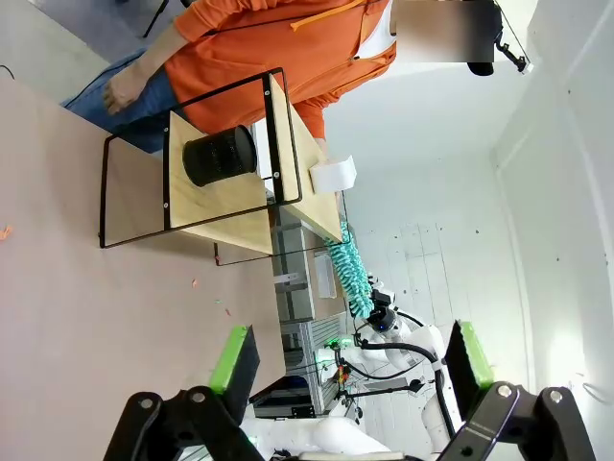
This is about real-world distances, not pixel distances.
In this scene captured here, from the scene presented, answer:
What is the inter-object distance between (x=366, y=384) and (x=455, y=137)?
2.329m

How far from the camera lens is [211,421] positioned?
8.4cm

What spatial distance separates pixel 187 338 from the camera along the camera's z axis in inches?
27.80

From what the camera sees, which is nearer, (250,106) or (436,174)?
(250,106)

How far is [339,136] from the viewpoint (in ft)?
9.544

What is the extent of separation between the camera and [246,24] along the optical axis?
65.2cm

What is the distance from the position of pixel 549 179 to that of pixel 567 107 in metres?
0.675

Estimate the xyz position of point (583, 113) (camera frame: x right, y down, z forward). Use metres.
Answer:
(1.617, -0.713, 1.497)

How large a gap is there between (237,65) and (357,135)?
7.592 feet

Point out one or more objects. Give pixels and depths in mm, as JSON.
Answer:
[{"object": "shelf", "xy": [216, 197], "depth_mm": 625}]

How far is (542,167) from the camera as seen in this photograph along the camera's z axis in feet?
7.373

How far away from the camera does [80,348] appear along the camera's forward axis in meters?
0.425

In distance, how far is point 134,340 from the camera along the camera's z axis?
550 mm

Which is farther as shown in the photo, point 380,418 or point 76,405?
point 380,418

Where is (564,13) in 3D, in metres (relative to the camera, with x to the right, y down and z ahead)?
(1.460, -1.261, 1.289)

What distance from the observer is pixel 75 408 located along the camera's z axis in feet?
1.244

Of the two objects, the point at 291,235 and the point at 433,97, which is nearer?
the point at 433,97

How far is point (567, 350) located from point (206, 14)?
3.077 m
